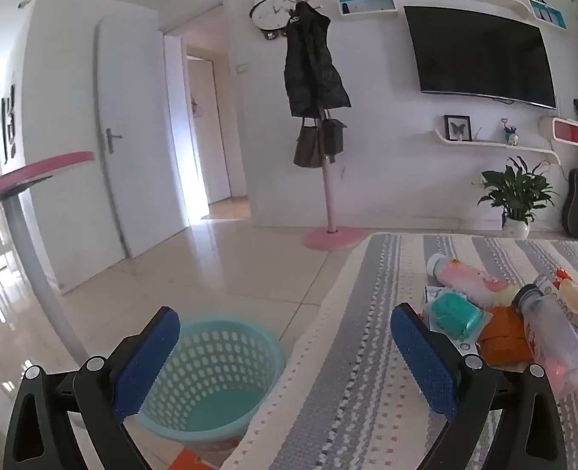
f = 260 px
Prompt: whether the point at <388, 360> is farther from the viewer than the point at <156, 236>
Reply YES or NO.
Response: NO

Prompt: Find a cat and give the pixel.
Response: I can't see the cat here.

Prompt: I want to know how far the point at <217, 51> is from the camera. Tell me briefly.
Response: Somewhere near 2803 millimetres.

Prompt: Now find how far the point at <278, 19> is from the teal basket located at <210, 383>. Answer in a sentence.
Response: My estimate is 2082 millimetres.

